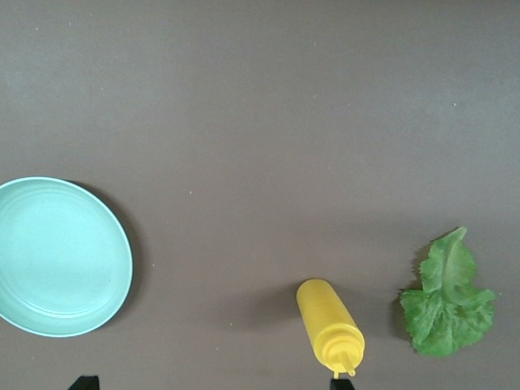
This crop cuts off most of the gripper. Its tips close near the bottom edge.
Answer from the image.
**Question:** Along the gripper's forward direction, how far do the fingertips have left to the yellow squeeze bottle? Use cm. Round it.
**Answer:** 18 cm.

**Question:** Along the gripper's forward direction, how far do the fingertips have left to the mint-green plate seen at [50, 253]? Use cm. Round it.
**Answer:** 32 cm.

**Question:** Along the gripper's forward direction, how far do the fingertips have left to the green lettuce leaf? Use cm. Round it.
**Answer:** 32 cm.

